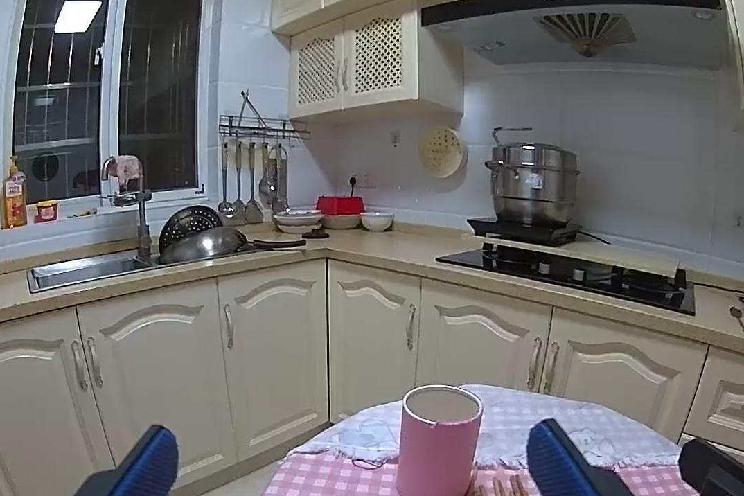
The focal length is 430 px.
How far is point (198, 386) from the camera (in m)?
1.226
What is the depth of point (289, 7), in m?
1.565
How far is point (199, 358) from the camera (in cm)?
120.9
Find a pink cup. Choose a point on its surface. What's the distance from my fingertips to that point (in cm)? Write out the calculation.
Where the fingertips would meet: pixel (350, 417), depth ≈ 13.1 cm
Pink cup: pixel (437, 441), depth ≈ 38.0 cm
Forward = object depth - fingertip depth = 38.0 - 13.1 = 24.9 cm
Right of the fingertips ≈ 8.0 cm
Down from the fingertips ≈ 9.1 cm
Straight-line distance = sqrt(forward^2 + right^2 + down^2) = sqrt(24.9^2 + 8.0^2 + 9.1^2) = 27.7 cm
